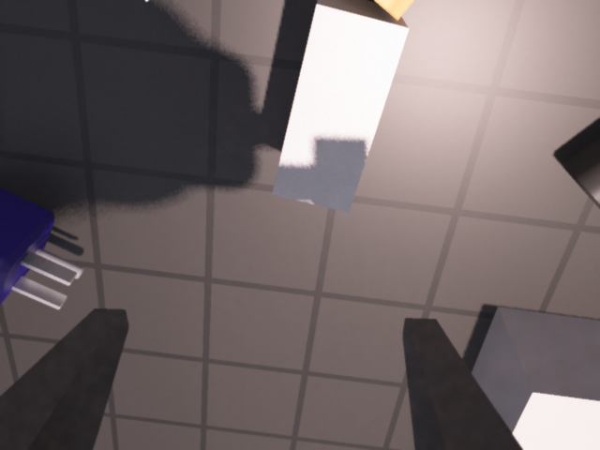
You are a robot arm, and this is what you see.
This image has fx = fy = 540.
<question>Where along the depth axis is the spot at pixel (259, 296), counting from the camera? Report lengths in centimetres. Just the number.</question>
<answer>22.1</answer>
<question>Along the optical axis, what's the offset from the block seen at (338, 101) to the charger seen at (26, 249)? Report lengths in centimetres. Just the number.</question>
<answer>4.1</answer>
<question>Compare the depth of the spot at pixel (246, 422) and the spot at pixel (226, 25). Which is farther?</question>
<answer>spot at pixel (246, 422)</answer>
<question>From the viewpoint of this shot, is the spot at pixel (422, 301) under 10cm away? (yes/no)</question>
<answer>No.</answer>
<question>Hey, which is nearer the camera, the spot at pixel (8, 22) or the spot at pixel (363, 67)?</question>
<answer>spot at pixel (363, 67)</answer>
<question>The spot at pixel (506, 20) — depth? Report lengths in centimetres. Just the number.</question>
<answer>16.2</answer>
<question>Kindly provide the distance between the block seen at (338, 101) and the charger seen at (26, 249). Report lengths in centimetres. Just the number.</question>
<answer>12.0</answer>
